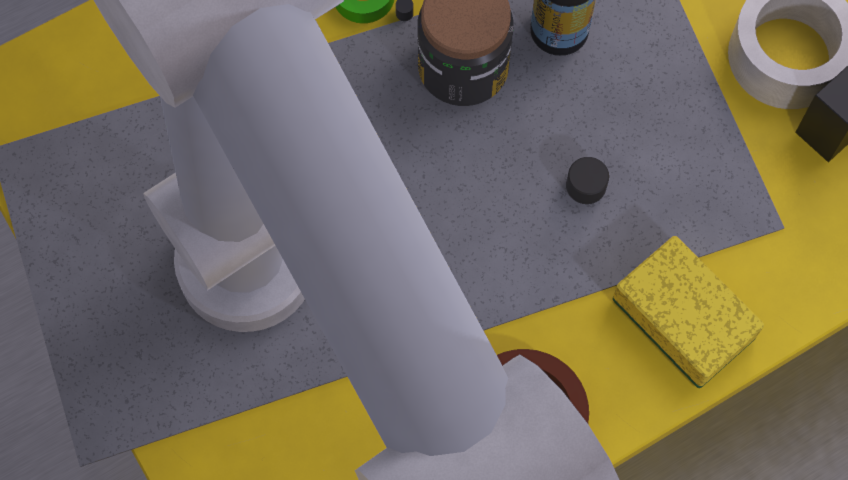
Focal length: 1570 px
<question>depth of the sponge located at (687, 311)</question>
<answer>129 centimetres</answer>
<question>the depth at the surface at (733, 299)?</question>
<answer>129 centimetres</answer>
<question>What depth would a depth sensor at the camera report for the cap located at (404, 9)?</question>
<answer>141 centimetres</answer>
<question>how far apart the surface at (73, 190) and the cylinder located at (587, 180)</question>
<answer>45 centimetres</answer>
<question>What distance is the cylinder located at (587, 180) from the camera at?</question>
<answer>134 centimetres</answer>
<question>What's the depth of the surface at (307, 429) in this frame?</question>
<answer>130 centimetres</answer>
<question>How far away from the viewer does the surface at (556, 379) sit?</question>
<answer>129 centimetres</answer>
